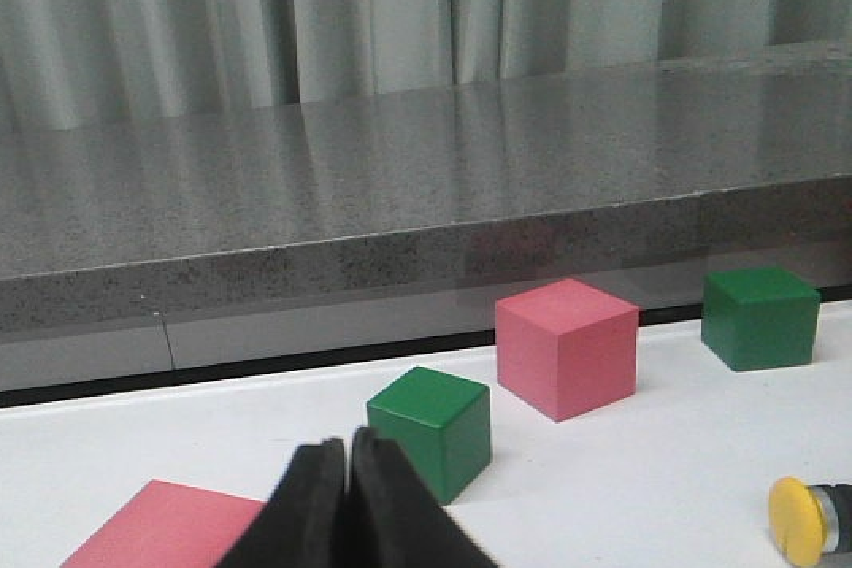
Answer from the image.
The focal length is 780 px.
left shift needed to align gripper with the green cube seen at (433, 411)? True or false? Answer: false
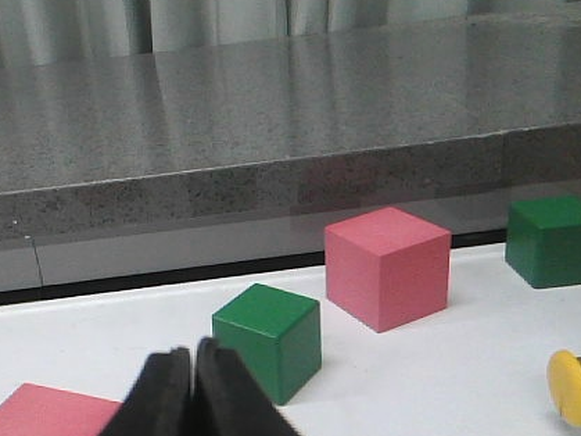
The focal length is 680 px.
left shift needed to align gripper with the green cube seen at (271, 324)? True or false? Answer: false
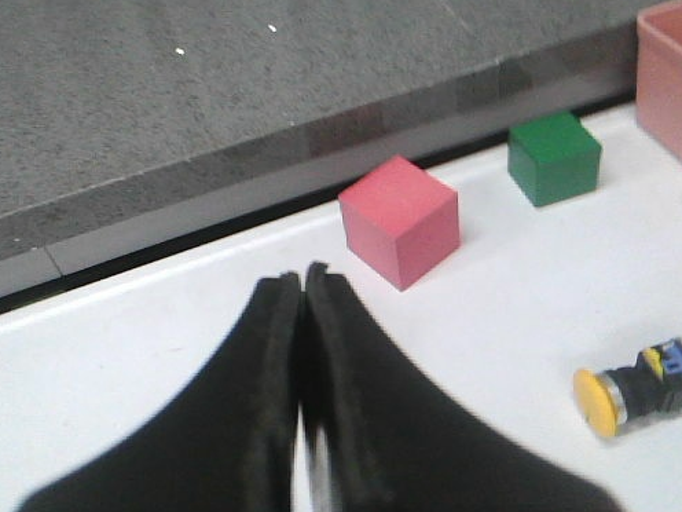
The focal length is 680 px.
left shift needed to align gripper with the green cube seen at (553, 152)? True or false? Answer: false
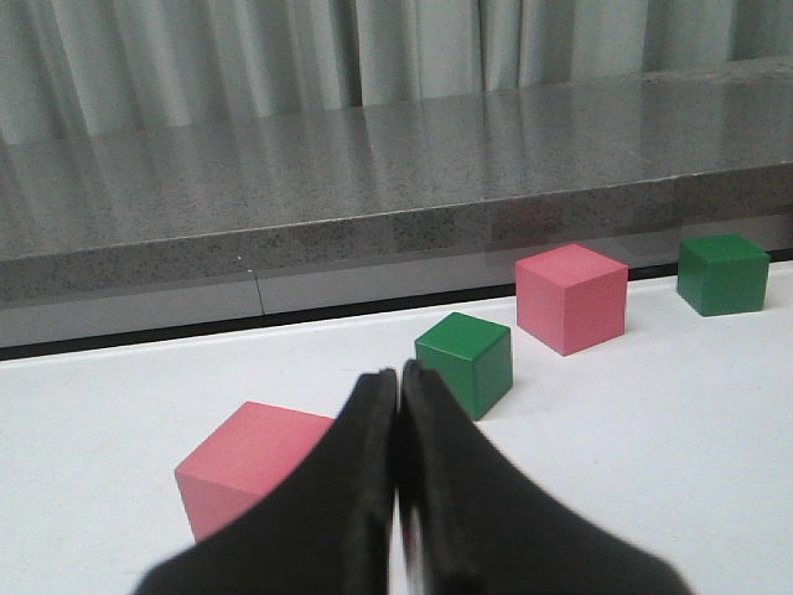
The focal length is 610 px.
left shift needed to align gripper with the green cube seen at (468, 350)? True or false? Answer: false
